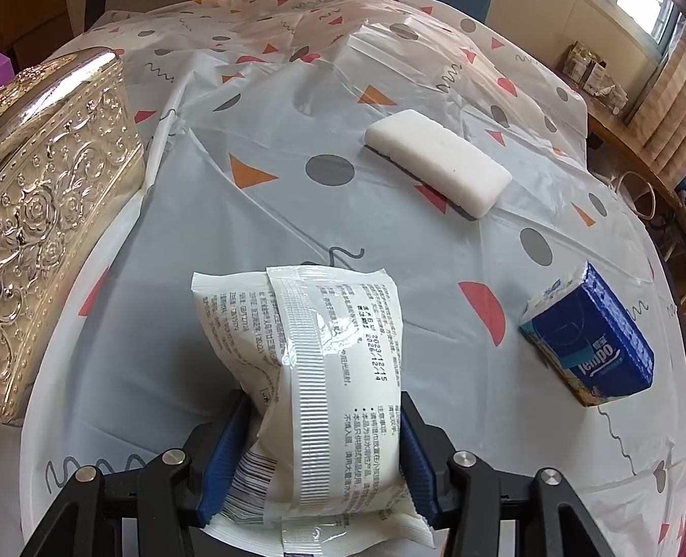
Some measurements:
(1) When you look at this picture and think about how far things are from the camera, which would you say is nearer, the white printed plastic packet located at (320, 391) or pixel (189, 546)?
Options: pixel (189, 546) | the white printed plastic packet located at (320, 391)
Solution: pixel (189, 546)
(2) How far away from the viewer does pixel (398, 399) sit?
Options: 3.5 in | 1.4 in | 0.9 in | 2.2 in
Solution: 3.5 in
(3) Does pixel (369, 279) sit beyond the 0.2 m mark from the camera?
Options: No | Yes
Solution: No
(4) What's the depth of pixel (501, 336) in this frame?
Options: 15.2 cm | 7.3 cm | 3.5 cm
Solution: 15.2 cm
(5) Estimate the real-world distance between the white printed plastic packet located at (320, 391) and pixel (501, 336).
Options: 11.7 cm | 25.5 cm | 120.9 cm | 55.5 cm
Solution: 11.7 cm
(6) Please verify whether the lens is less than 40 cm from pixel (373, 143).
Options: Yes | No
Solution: Yes
